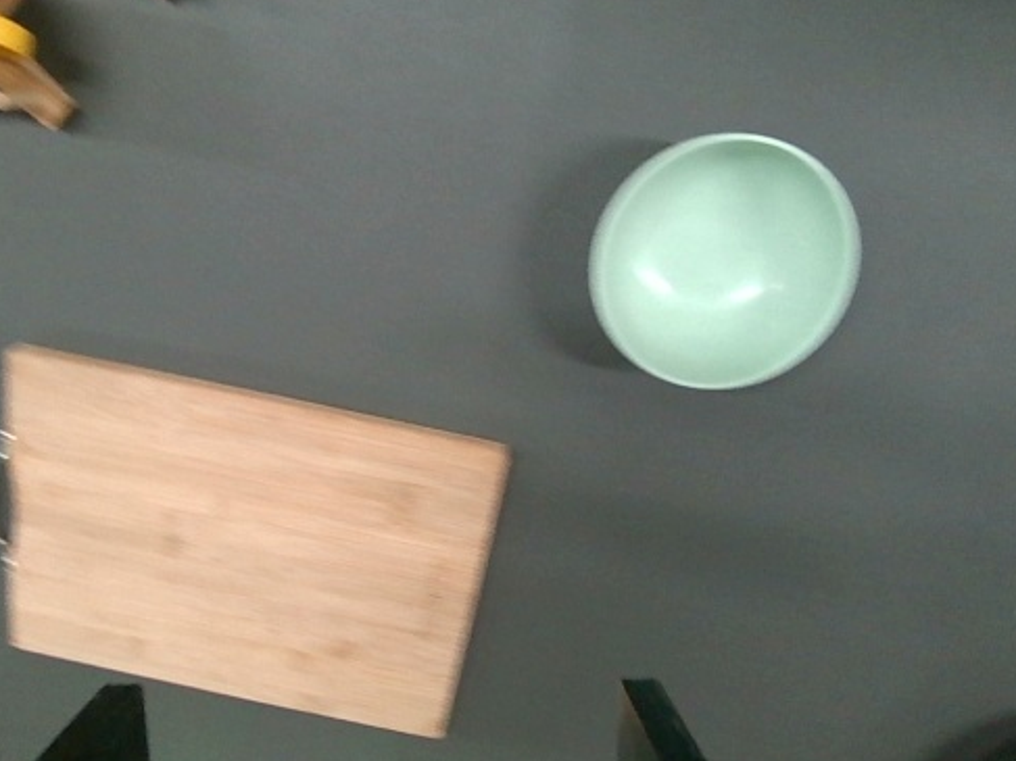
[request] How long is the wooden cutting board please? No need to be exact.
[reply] Measured end to end, the wooden cutting board is approximately 0.33 meters.
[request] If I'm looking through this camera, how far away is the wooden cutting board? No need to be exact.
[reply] Measured from the camera, the wooden cutting board is 0.56 meters away.
